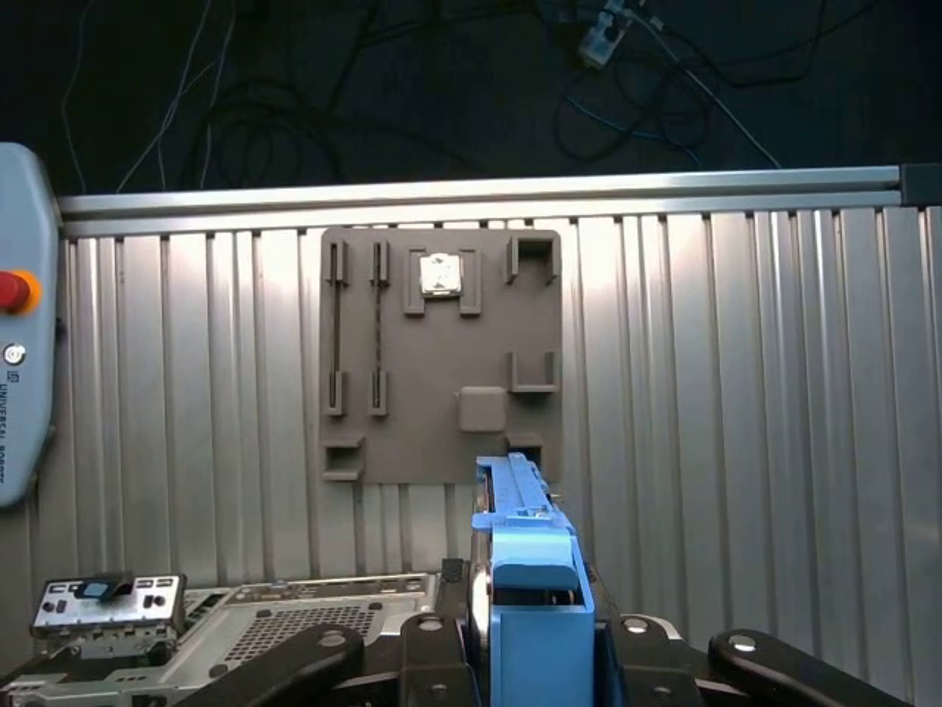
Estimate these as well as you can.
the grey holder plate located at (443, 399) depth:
0.496 metres
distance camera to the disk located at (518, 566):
0.110 metres
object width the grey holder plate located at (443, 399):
0.199 metres
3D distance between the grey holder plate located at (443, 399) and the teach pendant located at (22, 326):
0.345 metres
